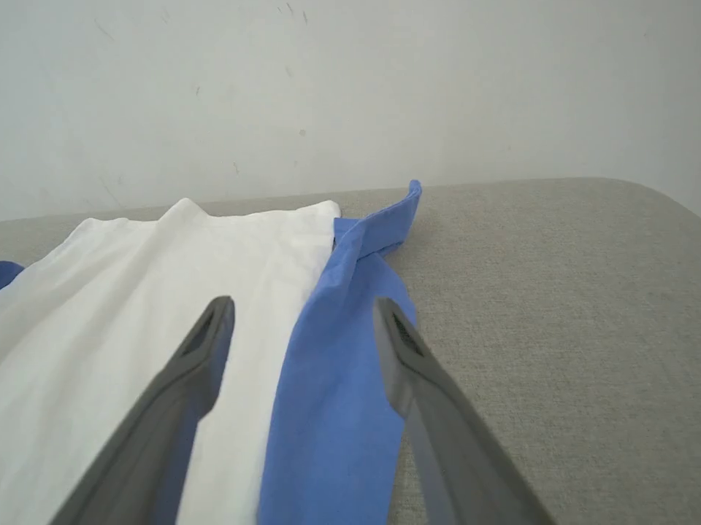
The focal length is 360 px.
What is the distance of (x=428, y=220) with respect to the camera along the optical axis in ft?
1.284

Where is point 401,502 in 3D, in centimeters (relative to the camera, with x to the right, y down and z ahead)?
(2.6, 12.1, 18.4)

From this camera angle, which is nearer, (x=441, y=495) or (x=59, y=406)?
(x=441, y=495)

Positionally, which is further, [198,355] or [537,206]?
[537,206]

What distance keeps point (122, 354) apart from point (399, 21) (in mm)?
510

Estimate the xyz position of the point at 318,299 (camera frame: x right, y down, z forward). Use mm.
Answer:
(-21, 24, 231)

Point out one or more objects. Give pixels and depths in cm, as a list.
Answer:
- pale wall (278, 87): 53.1 cm

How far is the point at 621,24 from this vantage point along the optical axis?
489 millimetres

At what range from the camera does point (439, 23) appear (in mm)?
484

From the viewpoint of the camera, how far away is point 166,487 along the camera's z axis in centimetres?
5.9

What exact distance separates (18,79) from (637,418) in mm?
855

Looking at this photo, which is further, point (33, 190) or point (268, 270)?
point (33, 190)

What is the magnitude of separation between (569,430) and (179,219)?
39.1 cm

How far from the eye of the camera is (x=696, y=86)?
0.537 meters

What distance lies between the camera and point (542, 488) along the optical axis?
188mm

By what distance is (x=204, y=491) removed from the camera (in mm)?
185

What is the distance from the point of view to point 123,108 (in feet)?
1.787

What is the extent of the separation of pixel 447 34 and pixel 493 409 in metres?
0.479
